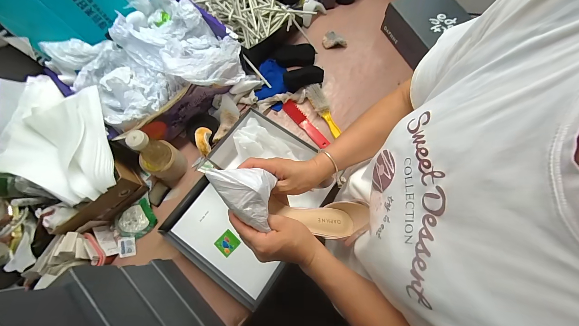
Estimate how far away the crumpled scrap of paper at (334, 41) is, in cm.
81.1
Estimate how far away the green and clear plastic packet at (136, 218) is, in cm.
63.6
